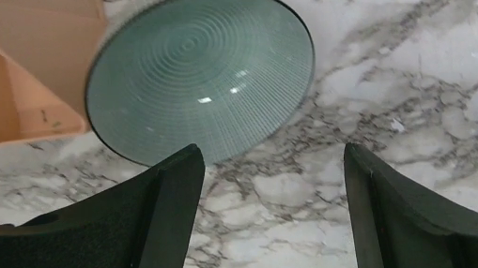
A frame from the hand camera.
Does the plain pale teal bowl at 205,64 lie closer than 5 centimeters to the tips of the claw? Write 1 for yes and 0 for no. 0
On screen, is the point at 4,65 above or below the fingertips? Above.
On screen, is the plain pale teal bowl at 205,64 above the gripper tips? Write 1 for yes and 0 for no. 1.
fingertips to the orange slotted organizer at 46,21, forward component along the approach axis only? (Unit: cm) Approx. 7.7 centimeters.
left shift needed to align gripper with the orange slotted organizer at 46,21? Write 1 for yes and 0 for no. 1
